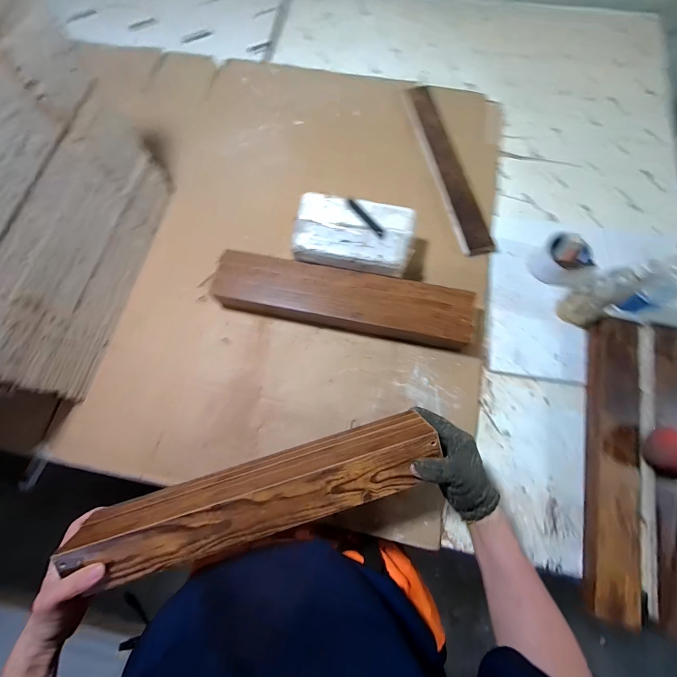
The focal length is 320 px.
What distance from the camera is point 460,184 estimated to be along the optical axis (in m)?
0.672

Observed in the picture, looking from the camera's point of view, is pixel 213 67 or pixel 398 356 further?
pixel 213 67

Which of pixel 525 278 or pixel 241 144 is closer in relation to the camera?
pixel 525 278

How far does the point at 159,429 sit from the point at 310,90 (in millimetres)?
819

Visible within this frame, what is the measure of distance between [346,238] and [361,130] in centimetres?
35.6

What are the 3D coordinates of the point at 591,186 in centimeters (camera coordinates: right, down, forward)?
(55.1, -33.2, 69.4)

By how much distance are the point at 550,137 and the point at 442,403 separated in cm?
70.2

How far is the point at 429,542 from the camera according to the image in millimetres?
484

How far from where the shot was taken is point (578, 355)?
576mm

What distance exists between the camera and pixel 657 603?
460 millimetres

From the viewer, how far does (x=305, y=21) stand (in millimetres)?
862

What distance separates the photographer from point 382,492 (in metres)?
0.394

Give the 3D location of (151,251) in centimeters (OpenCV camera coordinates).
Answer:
(-37.8, -17.7, 64.4)

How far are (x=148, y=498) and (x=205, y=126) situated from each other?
745mm

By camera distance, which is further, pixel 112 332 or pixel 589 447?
pixel 112 332

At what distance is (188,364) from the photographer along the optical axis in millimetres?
586

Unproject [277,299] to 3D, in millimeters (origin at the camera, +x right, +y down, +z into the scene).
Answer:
(-106, -68, 559)

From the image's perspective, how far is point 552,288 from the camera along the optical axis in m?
0.614

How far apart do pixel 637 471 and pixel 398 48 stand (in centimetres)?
108.0

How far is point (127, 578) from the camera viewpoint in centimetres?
37.1

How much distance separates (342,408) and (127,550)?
0.338 m

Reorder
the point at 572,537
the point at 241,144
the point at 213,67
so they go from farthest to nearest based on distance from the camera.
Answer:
the point at 213,67
the point at 241,144
the point at 572,537

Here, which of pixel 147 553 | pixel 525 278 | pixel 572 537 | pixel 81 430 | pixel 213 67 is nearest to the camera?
pixel 147 553
